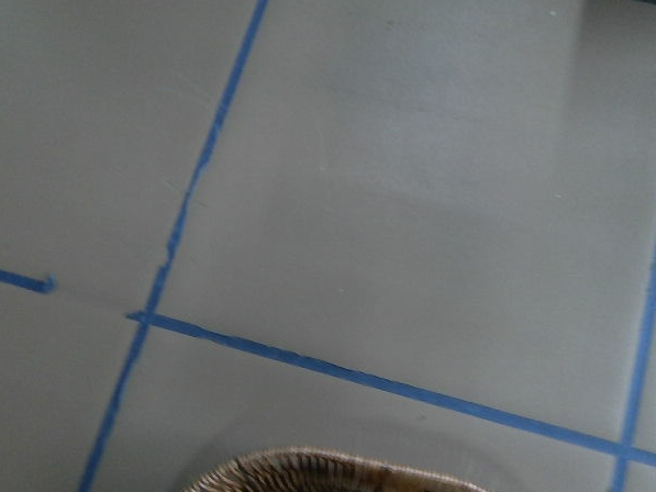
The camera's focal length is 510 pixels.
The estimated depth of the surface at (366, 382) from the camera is forty-one centimetres.
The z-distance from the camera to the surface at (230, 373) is forty-two centimetres.
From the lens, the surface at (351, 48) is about forty-eight centimetres away.
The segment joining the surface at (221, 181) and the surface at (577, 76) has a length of thirty-four centimetres.
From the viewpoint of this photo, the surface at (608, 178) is forty-four centimetres away.
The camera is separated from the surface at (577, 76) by forty-six centimetres.
